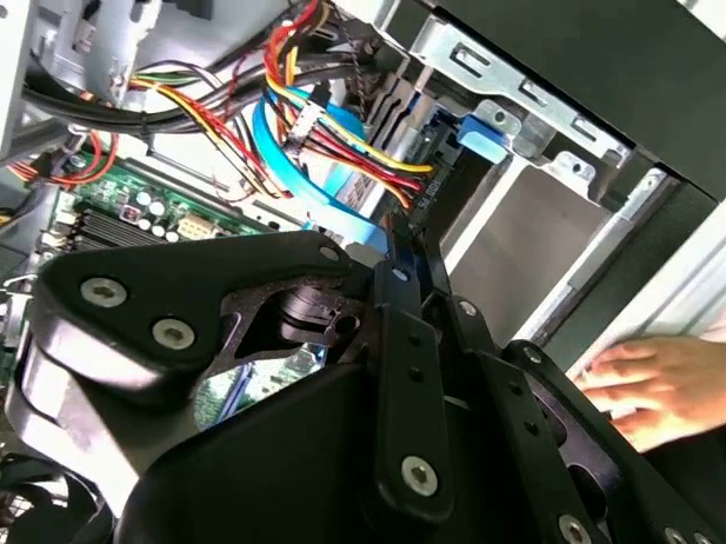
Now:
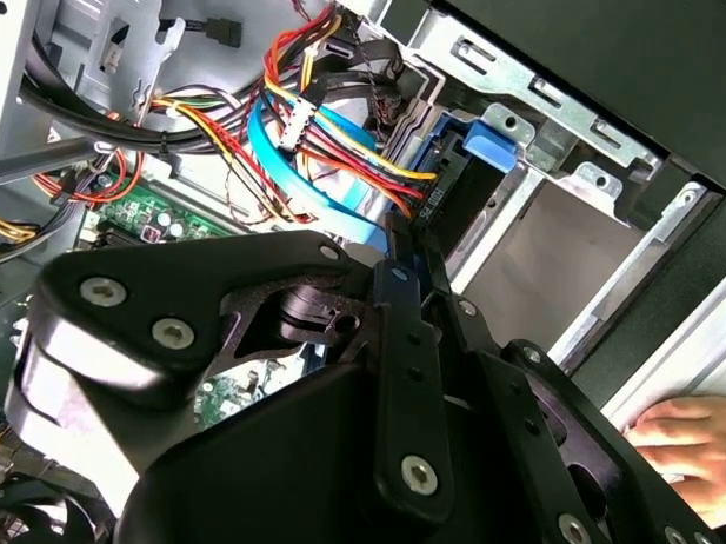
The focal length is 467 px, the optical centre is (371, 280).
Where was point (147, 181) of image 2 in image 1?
[122, 160]
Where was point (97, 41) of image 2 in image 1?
[67, 19]
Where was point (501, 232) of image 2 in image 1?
[489, 214]
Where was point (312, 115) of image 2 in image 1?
[320, 117]
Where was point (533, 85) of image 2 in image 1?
[522, 86]
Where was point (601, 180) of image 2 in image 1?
[577, 167]
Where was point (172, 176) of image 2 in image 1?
[148, 153]
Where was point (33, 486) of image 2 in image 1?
[30, 466]
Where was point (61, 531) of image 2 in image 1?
[64, 504]
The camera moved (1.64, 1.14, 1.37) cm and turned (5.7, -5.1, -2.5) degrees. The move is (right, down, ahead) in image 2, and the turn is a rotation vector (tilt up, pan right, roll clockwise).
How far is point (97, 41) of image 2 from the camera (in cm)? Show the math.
Same point in image 1: (67, 19)
Lens distortion: small
Corrected for the turn = (67, 19) rotated by (-5.7, 5.1, 2.5) degrees = (145, 77)
Parallax in x = 145 - 97 = 48 px
Pixels from centre = 145 - 371 = -226 px
Depth = (focal length * move right - pixels from centre * move ahead) / parallax = (467 * 1.64 - (-226) * 1.37) / 48 = (765.88 - (-309.62)) / 48 = 1075.5 / 48 = 22.4 cm
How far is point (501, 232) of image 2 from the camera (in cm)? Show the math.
Same point in image 1: (489, 214)
Lens distortion: small
Corrected for the turn = (489, 214) rotated by (-5.7, 5.1, 2.5) degrees = (535, 266)
Parallax in x = 535 - 501 = 34 px
Pixels from centre = 535 - 371 = 164 px
Depth = (focal length * move right - pixels from centre * move ahead) / parallax = (467 * 1.64 - 164 * 1.37) / 34 = (765.88 - 224.68) / 34 = 541.2 / 34 = 15.9 cm
